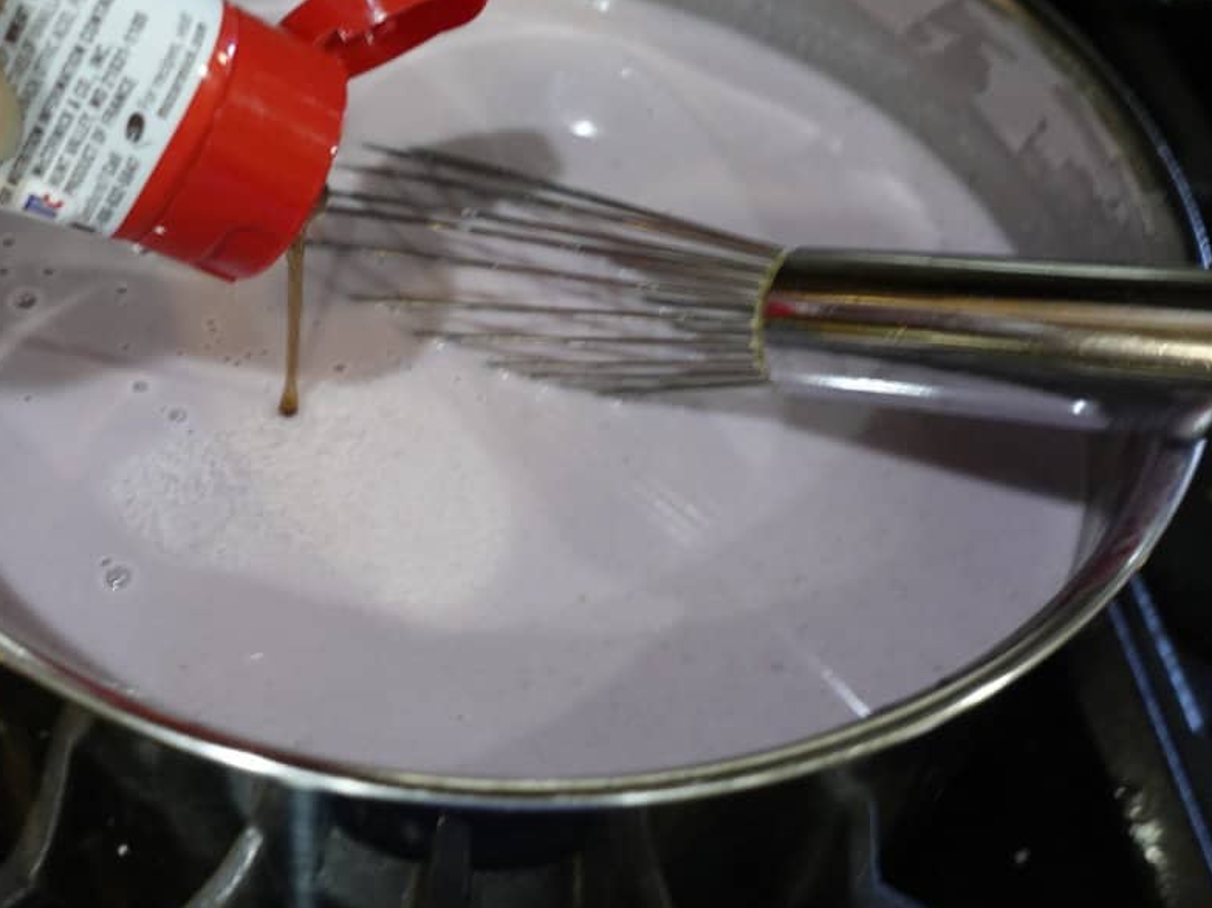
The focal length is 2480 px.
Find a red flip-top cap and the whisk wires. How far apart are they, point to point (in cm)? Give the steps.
Red flip-top cap: at (299, 104), depth ~ 32.3 cm
Whisk wires: at (550, 273), depth ~ 39.8 cm
Difference across the image ~ 4.4 cm
Depth difference = 39.8 - 32.3 = 7.5 cm
Total distance = sqrt(difference across the image**2 + depth difference**2) = sqrt(4.4**2 + 7.5**2) = 8.7 cm
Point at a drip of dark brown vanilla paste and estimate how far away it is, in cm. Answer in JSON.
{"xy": [294, 327], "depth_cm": 38.6}
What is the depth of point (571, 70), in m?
0.465
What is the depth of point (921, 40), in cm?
44.1
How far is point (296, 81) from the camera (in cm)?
32.4
